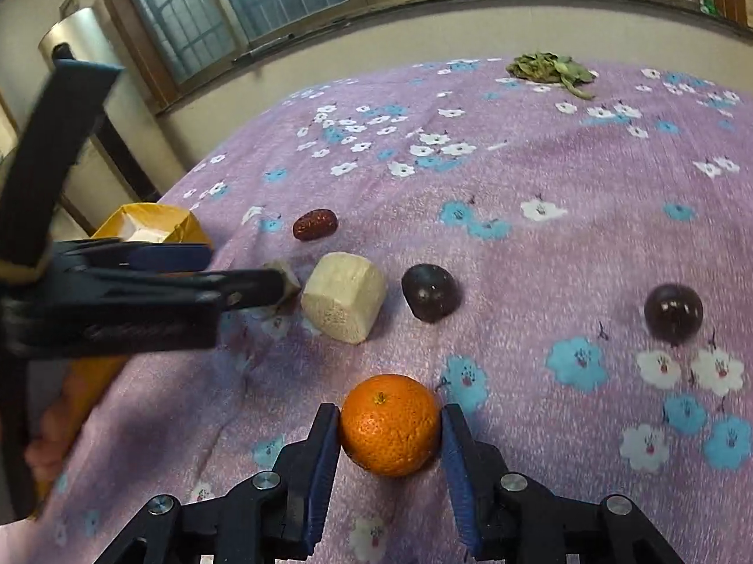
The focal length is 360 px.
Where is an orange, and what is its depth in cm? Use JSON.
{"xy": [390, 425], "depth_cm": 10.5}
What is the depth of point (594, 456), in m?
0.104
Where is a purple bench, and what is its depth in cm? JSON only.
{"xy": [591, 211], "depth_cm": 17.2}
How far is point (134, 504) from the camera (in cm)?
14.2
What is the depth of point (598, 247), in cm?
15.6
